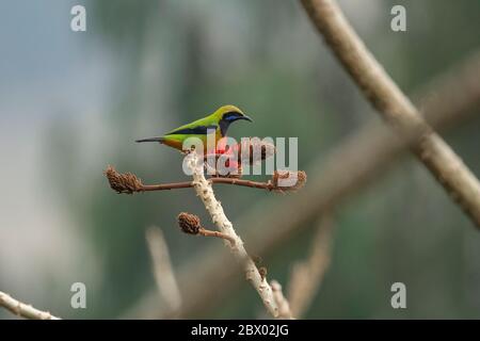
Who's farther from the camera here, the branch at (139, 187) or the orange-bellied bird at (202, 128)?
orange-bellied bird
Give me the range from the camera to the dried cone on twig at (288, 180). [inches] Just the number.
84.4
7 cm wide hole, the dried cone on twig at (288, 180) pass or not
yes
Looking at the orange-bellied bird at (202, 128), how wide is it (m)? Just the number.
0.046
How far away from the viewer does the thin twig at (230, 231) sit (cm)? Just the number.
204.9
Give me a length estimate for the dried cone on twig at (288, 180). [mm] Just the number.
47
